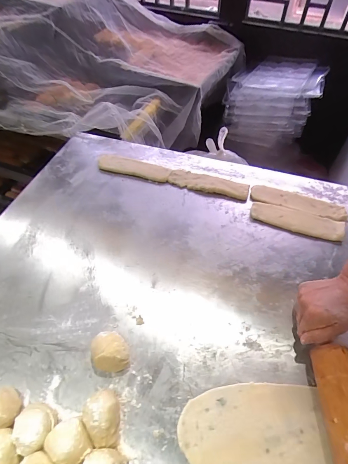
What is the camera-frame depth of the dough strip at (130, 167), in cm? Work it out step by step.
Edges: (98, 160), (169, 176)
Physical span across the line of sight ~ 18.9 cm
Span in pixels = sqrt((169 - 98)**2 + (176 - 160)**2) = 73 px
Focal length ~ 280 px
Distance = focal length * physical span / span in pixels = 280 * 18.9 / 73 = 72.5 cm
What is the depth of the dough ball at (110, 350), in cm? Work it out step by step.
Edges: (110, 331), (110, 373)
Physical span across the line of sight ~ 6.6 cm
Span in pixels = 373 - 331 = 42 px
Distance = focal length * physical span / span in pixels = 280 * 6.6 / 42 = 44.0 cm
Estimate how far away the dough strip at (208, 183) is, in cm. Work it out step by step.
Edges: (168, 176), (248, 193)
Physical span across the line of sight ~ 20.3 cm
Span in pixels = sqrt((248 - 168)**2 + (193 - 176)**2) = 82 px
Distance = focal length * physical span / span in pixels = 280 * 20.3 / 82 = 69.3 cm
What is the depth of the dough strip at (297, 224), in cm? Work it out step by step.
Edges: (250, 209), (344, 233)
Physical span across the line of sight ~ 21.4 cm
Span in pixels = sqrt((344 - 250)**2 + (233 - 209)**2) = 97 px
Distance = focal length * physical span / span in pixels = 280 * 21.4 / 97 = 61.8 cm
